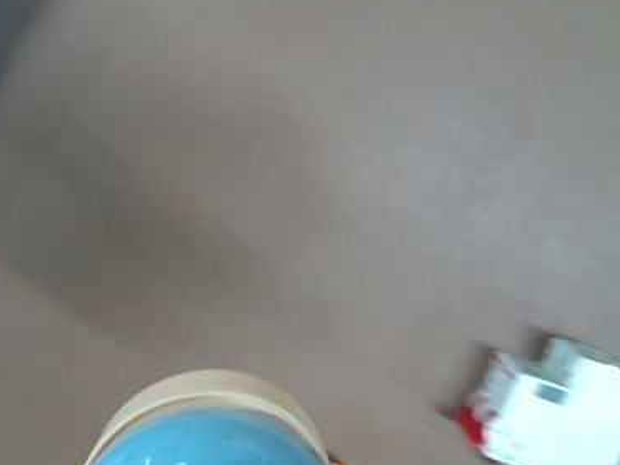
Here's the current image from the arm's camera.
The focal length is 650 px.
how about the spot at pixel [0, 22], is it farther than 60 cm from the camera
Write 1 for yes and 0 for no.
0
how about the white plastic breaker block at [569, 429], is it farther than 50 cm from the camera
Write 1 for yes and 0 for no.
0
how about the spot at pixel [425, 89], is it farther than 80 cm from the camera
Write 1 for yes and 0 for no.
0
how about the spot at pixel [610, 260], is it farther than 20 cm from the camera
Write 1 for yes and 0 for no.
1
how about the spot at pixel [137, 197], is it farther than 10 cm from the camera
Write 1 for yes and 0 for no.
1
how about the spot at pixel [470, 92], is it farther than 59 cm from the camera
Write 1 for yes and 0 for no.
0
